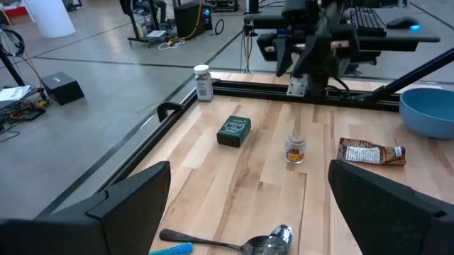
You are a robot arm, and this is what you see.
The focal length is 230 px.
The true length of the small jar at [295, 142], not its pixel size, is 6.4 cm.
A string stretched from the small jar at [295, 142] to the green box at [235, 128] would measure 15.1 cm.
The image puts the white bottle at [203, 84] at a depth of 69.6 cm.
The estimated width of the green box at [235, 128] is 6.3 cm.
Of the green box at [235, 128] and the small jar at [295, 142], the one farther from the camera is the green box.
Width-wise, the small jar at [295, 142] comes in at 3.9 cm.
